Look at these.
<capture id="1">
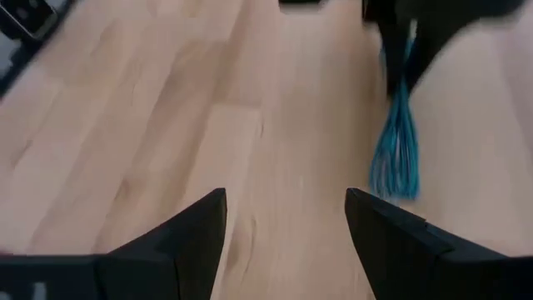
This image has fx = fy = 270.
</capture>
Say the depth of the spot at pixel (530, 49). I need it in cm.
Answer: approx. 25.3 cm
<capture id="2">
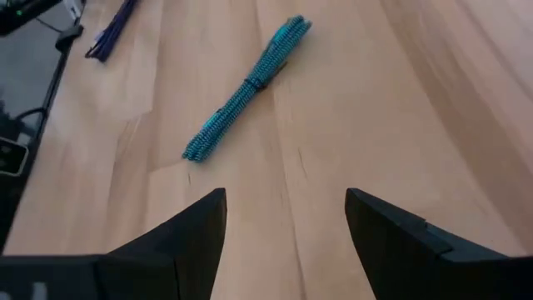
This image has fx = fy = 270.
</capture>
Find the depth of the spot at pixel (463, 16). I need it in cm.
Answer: approx. 20.8 cm
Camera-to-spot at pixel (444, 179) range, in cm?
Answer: approx. 16.6 cm
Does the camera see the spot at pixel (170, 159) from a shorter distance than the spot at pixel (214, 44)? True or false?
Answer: true
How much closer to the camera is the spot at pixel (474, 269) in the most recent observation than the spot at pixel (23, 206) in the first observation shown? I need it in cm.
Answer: 14.8 cm
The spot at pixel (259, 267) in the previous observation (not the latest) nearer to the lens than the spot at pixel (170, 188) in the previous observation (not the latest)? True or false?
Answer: true
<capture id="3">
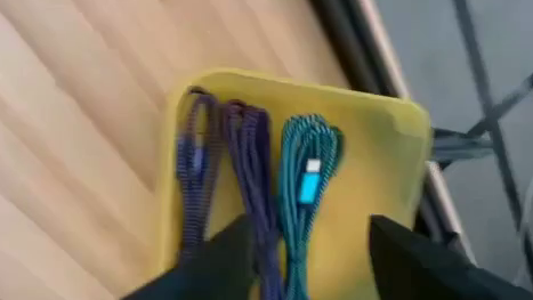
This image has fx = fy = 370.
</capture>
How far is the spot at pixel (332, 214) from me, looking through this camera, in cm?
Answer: approx. 25.0 cm
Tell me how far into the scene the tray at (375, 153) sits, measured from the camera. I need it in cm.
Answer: approx. 21.1 cm
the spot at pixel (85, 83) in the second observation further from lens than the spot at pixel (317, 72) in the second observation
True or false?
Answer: true
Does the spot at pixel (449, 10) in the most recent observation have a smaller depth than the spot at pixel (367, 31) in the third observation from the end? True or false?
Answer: false
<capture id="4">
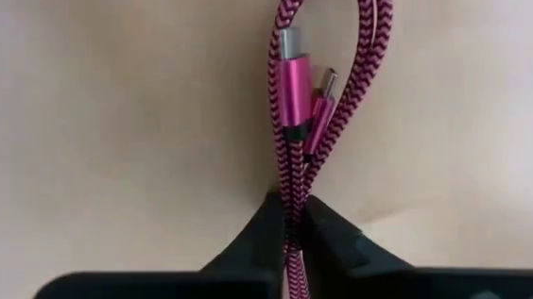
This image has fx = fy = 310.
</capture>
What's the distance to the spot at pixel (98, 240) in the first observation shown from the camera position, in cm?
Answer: approx. 18.4 cm
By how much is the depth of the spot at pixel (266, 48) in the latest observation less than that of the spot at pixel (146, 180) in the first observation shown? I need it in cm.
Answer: 11.4 cm
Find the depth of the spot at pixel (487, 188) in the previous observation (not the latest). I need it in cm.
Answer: approx. 171.5 cm
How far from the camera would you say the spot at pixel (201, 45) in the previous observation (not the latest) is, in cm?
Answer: approx. 20.7 cm
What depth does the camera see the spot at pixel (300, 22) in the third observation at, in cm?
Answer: approx. 22.8 cm
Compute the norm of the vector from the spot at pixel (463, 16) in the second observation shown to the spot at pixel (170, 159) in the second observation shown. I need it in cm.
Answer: approx. 27.6 cm
